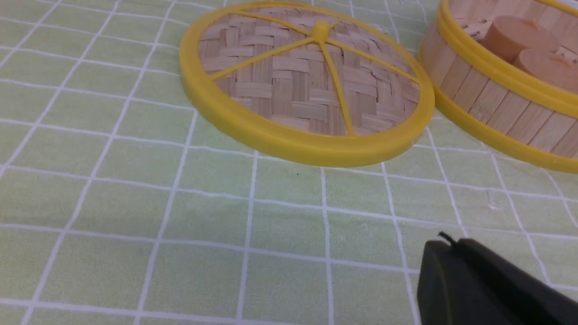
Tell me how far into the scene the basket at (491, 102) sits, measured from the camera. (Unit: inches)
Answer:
13.1 in
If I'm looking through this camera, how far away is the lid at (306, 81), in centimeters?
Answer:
31.0 cm
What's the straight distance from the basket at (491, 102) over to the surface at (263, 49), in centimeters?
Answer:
18.9 cm
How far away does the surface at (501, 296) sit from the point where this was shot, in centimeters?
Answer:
8.9 cm
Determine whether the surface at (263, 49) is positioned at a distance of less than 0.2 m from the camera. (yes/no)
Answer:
no
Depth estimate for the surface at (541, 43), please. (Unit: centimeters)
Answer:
34.9 cm
